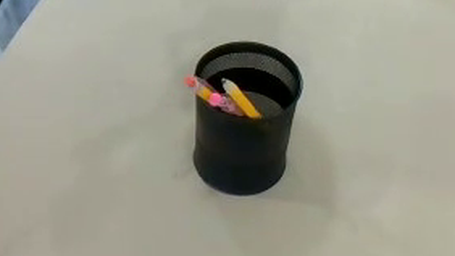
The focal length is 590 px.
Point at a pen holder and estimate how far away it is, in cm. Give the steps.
Pixel: (239, 150)
Edges: (246, 194), (249, 42)
Size in the image = √((249 - 246)² + (194 - 42)²) = 152 px
Physical size ≈ 12.6 cm
Depth = focal length · physical size / size in the image = 590 · 12.6 / 152 = 48.9 cm
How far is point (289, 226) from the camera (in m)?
0.479
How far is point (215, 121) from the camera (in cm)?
42.9
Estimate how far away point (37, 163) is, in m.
0.521
